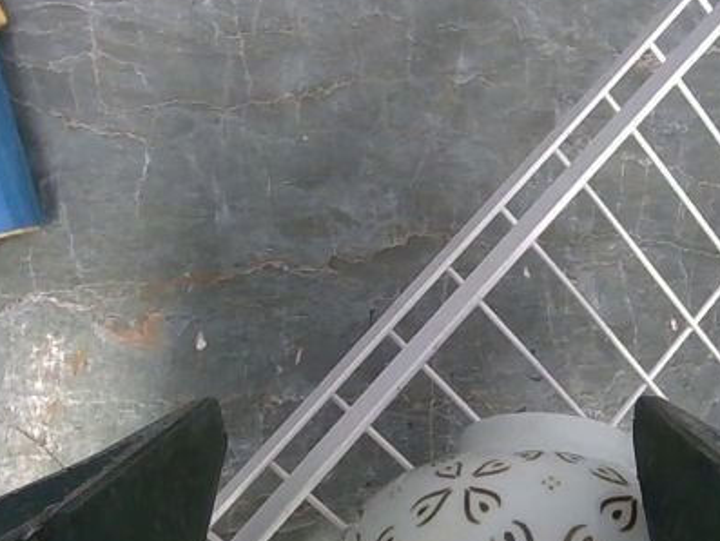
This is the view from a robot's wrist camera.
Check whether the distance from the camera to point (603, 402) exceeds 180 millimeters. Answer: Yes.
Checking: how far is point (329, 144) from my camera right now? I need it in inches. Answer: Approx. 10.0 inches.
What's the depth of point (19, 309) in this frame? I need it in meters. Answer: Approx. 0.232 meters.
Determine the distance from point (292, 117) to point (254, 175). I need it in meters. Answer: Approx. 0.024 meters.
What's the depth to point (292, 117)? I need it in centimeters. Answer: Approx. 25.2 centimeters.
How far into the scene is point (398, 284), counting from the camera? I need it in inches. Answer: Approx. 10.2 inches.
